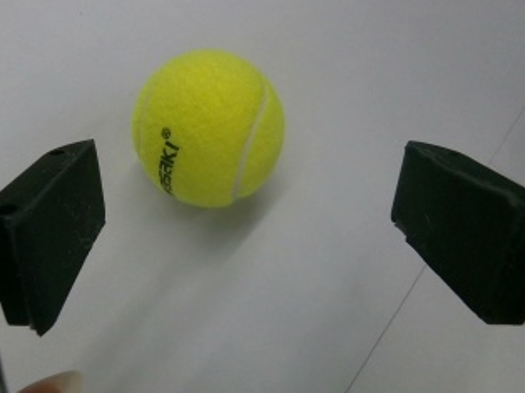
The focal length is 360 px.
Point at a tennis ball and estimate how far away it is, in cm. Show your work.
Location: (206, 117)
Edges: (174, 197), (242, 59)
Apparent size = sqrt((242 - 174)^2 + (197 - 59)^2) = 154 px
True size: about 6.1 cm
Distance = focal length * true size / apparent size = 360 * 6.1 / 154 = 14.3 cm
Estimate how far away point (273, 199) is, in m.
0.186
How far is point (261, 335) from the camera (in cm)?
15.4
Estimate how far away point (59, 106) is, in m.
0.195
